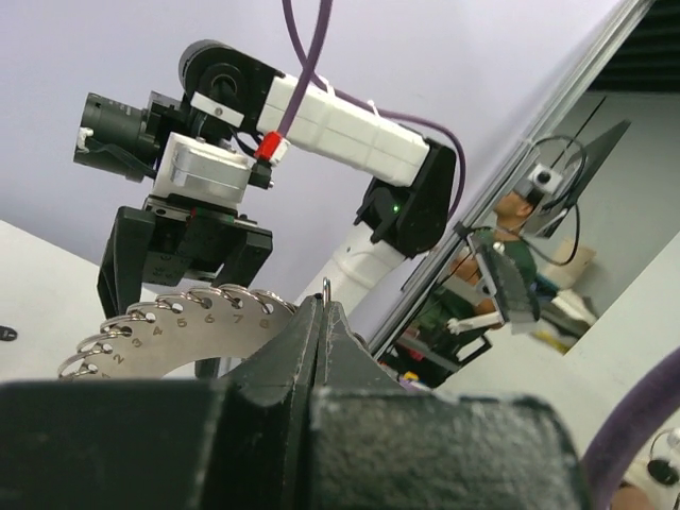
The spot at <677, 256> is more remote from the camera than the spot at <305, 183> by 49.8 in.
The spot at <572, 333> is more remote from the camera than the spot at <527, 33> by 60.0 in.
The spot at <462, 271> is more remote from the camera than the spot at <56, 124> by 11.7 in.
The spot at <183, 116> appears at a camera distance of 13.2 in.
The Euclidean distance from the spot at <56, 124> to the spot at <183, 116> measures 18.7 in.
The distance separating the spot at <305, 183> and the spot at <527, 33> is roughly 18.7 in.
